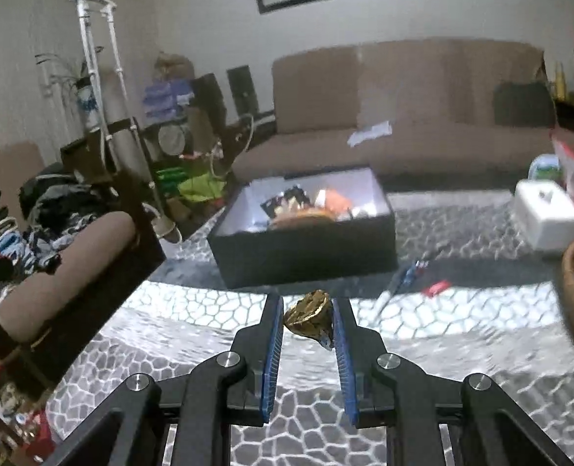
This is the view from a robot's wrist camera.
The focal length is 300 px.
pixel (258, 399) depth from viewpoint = 3 inches
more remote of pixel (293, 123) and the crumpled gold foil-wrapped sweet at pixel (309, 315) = Pixel (293, 123)
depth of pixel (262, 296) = 22 inches
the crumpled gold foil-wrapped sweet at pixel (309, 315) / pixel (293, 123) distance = 74 inches
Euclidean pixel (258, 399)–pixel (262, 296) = 19 inches
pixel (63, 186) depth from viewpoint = 39 inches
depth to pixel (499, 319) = 14 inches
